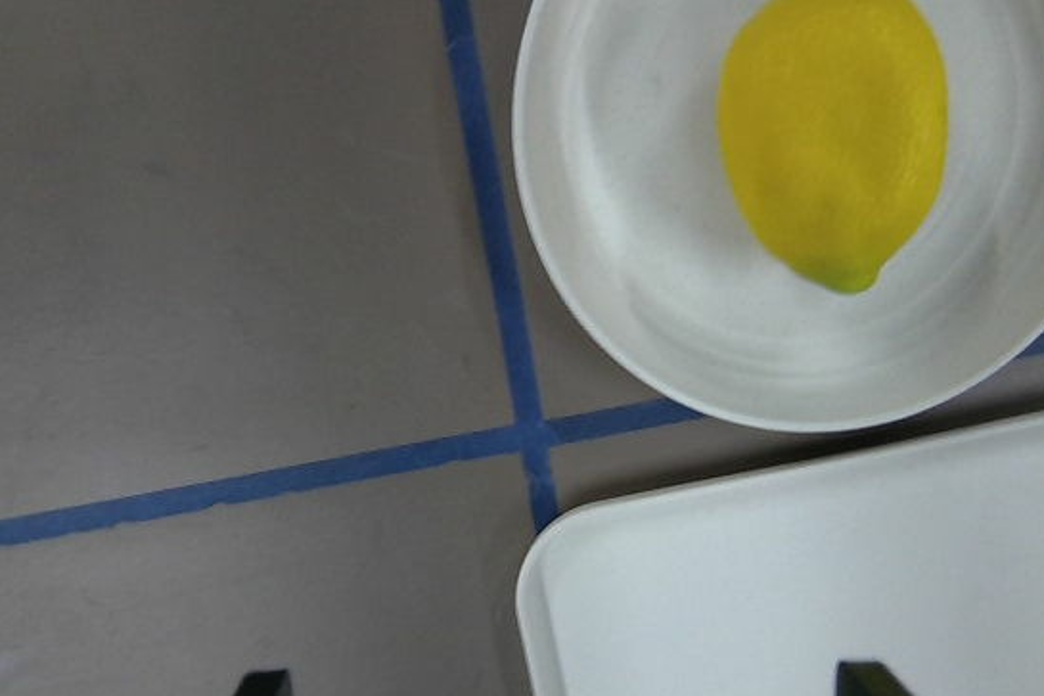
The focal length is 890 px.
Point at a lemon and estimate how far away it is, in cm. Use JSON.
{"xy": [836, 83], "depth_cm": 23.7}
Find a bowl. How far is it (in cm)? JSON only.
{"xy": [652, 255], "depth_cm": 30.0}
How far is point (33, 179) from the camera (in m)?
0.30
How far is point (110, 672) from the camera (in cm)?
33.3
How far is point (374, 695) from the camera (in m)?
0.34
